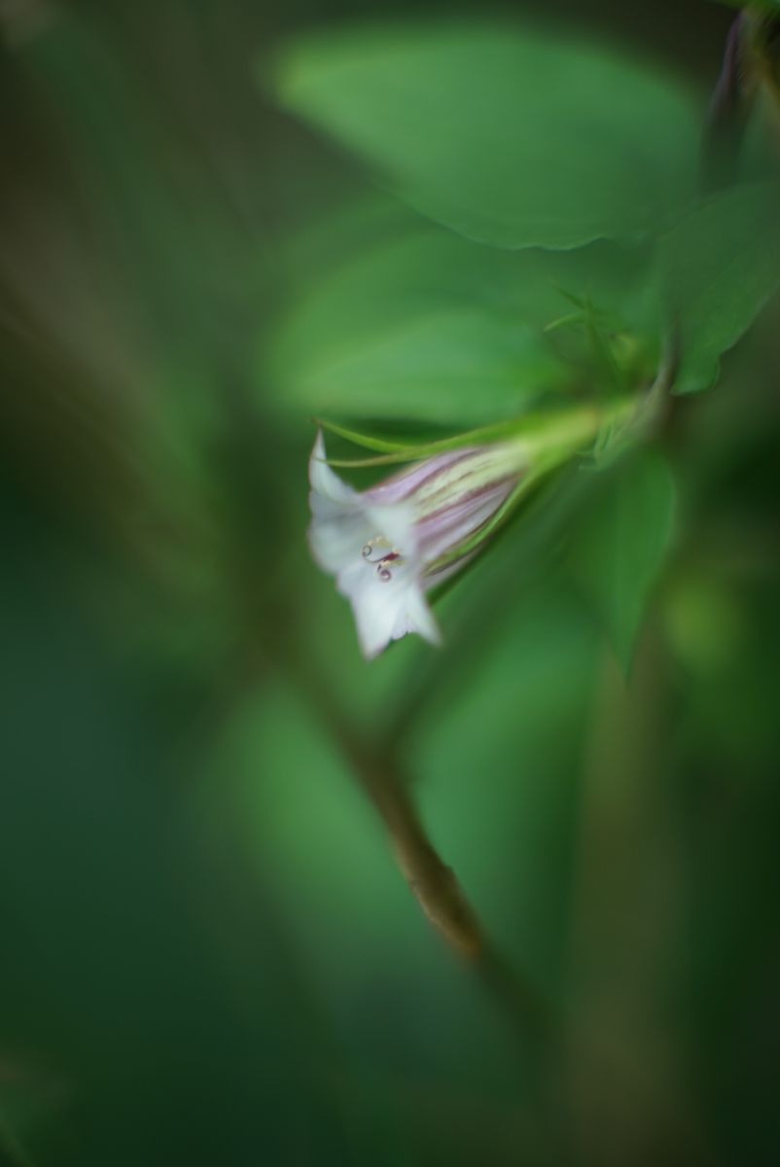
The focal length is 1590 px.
**From the camera, how far is point (513,185)?**
Estimated at 13.1 centimetres.

**Check whether the distance from the camera to the green leaf at pixel (500,128) exceeds 9 centimetres.**
Yep

**Please tell me the depth of the striped corolla tube at pixel (407,533) as seen from the camera.**
I'd estimate 11.9 centimetres.

**Tell me the distance from the camera to point (720,873).**
It's 16.9 centimetres away.

**9 centimetres: is the flower petal at pixel (385,608) farther than that from the camera?**
Yep

